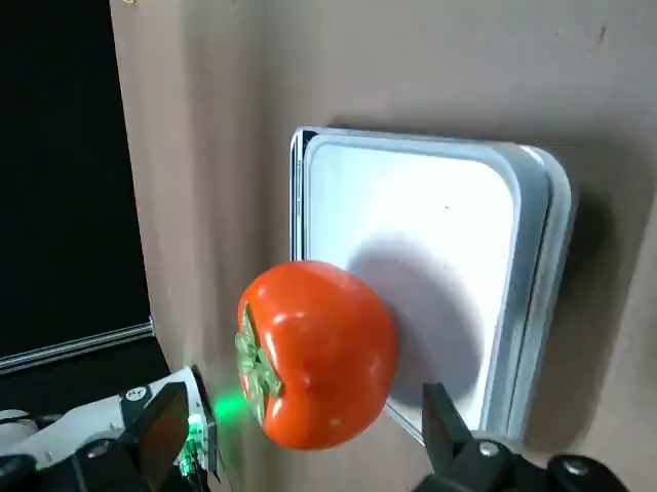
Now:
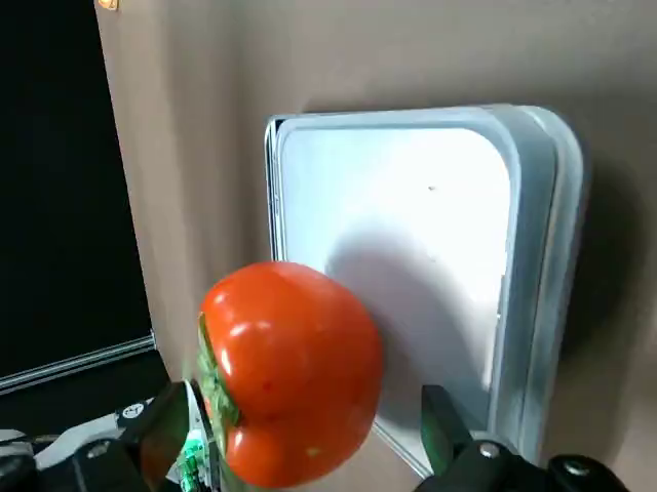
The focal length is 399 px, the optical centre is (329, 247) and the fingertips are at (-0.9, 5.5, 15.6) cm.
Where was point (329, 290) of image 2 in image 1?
[355, 288]
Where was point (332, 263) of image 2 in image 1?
[353, 263]
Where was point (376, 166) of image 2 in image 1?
[398, 184]
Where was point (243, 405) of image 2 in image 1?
[284, 379]
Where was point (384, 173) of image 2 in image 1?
[405, 191]
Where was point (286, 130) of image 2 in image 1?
[317, 143]
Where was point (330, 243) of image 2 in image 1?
[352, 245]
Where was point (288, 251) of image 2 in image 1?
[311, 249]
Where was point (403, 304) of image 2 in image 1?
[417, 302]
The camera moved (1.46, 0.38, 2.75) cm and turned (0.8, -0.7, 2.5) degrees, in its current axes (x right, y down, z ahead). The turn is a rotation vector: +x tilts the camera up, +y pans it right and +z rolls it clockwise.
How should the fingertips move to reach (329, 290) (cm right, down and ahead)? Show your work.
In image 1: (355, 288)
Lens distortion: small
Corrected for the turn = (355, 288) rotated by (-0.8, 0.7, -2.5) degrees = (362, 292)
Disparity in x = 362 - 329 = 33 px
Pixels from centre = 362 - 329 = 33 px
Depth = (focal length · move right - pixels from centre · move ahead) / disparity = (399 · 1.46 - 33 · 2.75) / 33 = (582.54 - 90.75) / 33 = 491.79 / 33 = 14.9 cm
Right of the camera = (x - centre x) · depth / focal length = (329 - 329) · 14.9 / 399 = 0.0 cm
Down from the camera = (y - centre y) · depth / focal length = (290 - 247) · 14.9 / 399 = 1.6 cm
Offset = (right, down, depth) - fingertips = (0.0, 1.6, 14.9) - (-0.9, 5.5, 15.6) = (0.9, -3.9, -0.7) cm
If I closed now, would that point be between the fingertips? no
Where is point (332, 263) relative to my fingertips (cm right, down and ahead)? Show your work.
In image 1: (353, 263)
Lens distortion: small
Corrected for the turn = (353, 263) rotated by (-0.8, 0.7, -2.5) degrees = (359, 267)
Disparity in x = 359 - 332 = 27 px
Pixels from centre = 359 - 329 = 30 px
Depth = (focal length · move right - pixels from centre · move ahead) / disparity = (399 · 1.46 - 30 · 2.75) / 27 = (582.54 - 82.5) / 27 = 500.04 / 27 = 18.5 cm
Right of the camera = (x - centre x) · depth / focal length = (332 - 329) · 18.5 / 399 = 0.1 cm
Down from the camera = (y - centre y) · depth / focal length = (263 - 247) · 18.5 / 399 = 0.7 cm
Offset = (right, down, depth) - fingertips = (0.1, 0.7, 18.5) - (-0.9, 5.5, 15.6) = (1.0, -4.8, 2.9) cm
If I closed now, would that point be between the fingertips? no
